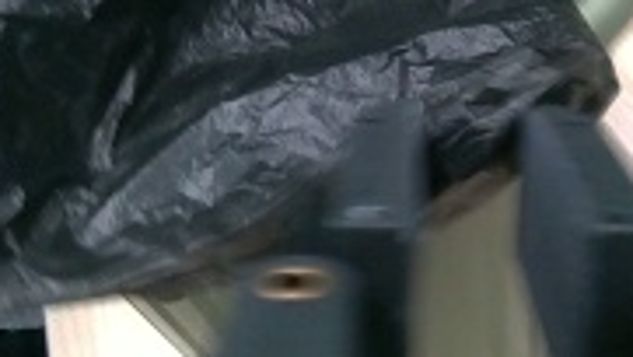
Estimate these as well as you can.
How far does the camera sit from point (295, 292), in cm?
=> Maybe 7.0 cm.
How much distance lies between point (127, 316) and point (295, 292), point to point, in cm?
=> Best guess: 32.1 cm.
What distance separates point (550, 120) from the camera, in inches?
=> Looks like 3.7 in.
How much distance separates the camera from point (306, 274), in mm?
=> About 71 mm from the camera.
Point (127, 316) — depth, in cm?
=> Around 37.5 cm.
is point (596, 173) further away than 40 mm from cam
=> Yes
